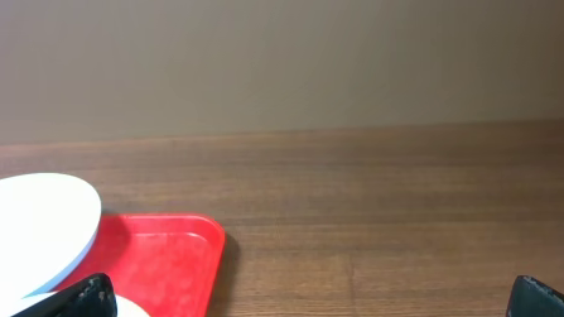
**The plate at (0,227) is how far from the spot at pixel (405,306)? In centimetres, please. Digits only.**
38

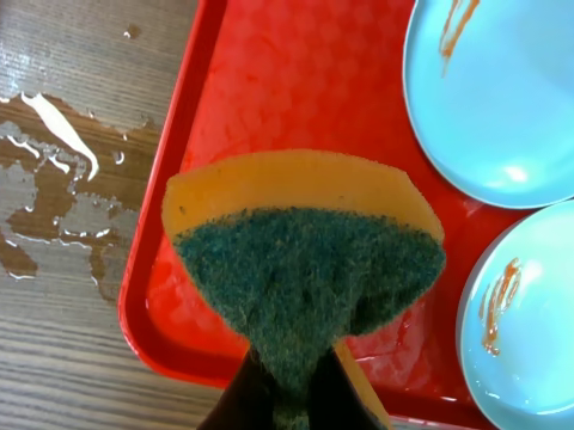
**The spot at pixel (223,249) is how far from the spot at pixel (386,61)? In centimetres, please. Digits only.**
23

